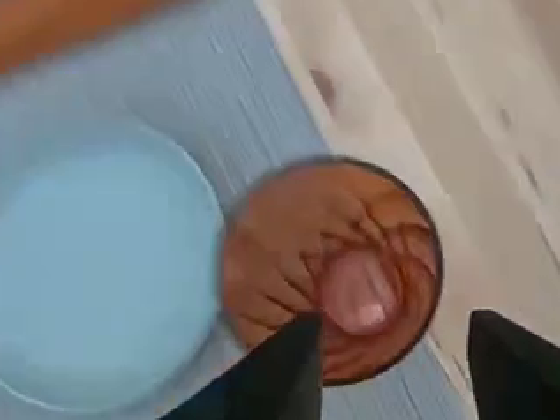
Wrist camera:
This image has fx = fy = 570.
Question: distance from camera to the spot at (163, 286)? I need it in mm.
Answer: 396

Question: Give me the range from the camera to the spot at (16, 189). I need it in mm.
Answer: 435

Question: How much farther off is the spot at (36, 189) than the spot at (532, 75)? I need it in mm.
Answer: 60

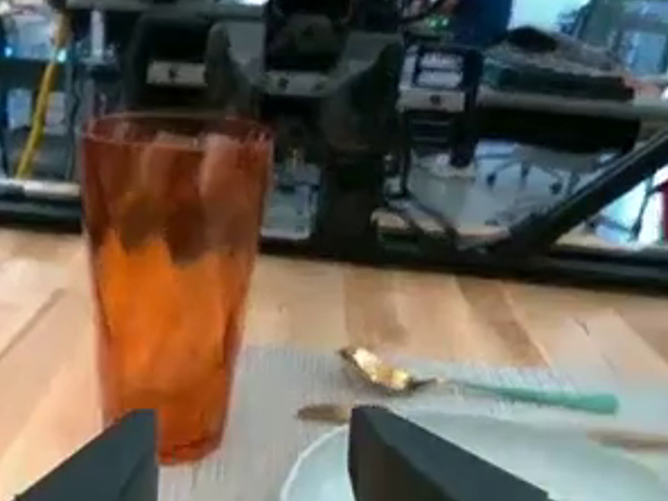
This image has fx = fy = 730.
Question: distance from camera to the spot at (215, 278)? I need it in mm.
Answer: 320

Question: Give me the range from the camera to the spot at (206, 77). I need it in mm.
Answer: 390

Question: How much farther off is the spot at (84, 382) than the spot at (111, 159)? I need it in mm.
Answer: 110

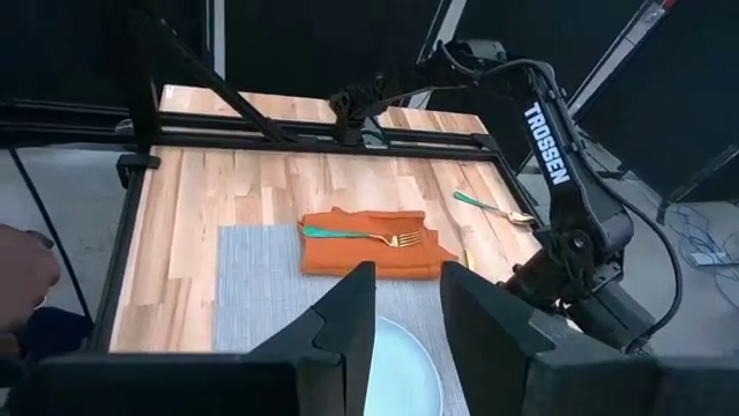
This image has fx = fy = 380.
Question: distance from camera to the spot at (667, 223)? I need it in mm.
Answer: 2417

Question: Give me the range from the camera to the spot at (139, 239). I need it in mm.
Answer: 538

